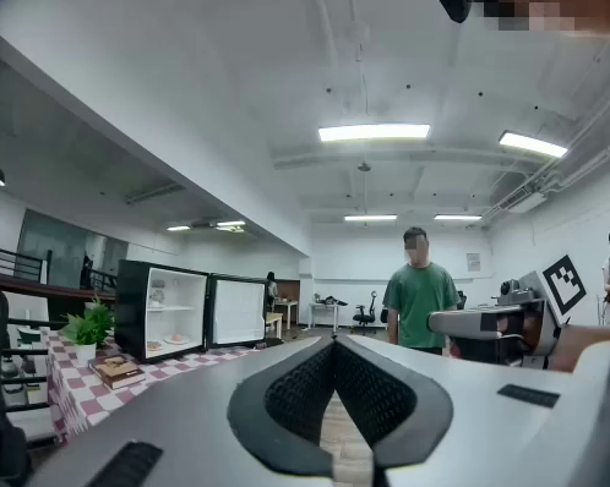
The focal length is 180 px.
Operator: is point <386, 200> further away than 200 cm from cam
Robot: Yes.
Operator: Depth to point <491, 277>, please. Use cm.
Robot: 385.8 cm.
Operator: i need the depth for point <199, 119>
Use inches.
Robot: 68.3 in.
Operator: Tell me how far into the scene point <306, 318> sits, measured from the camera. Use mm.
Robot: 5202 mm.
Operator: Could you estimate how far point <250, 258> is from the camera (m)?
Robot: 5.693 m.
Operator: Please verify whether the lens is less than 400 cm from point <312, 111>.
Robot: Yes.
